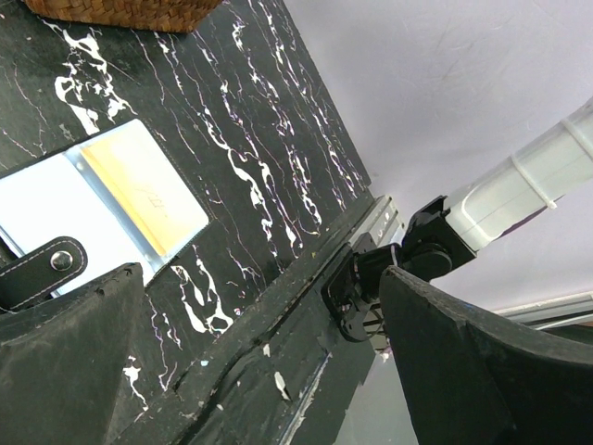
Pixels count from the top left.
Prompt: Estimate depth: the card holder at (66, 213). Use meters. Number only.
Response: 0.221

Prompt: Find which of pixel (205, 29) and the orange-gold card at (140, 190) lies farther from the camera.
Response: pixel (205, 29)

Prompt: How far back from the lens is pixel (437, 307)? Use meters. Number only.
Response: 0.105

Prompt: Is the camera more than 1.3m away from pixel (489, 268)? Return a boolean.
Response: false

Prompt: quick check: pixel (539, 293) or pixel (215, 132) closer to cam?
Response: pixel (215, 132)

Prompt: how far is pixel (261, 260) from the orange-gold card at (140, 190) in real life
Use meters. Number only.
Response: 0.145

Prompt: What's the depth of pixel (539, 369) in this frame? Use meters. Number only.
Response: 0.067

